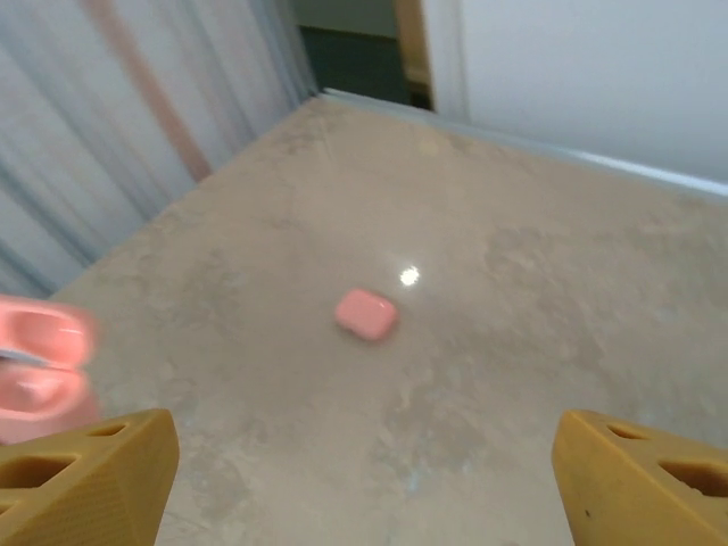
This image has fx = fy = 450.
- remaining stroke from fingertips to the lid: 6 cm
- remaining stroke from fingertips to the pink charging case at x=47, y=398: 4 cm
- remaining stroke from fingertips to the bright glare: 36 cm
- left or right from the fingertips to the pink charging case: left
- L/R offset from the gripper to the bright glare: 5 cm to the right
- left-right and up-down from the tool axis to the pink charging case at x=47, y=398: 11 cm to the left, 3 cm down
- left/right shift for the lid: 11 cm to the left
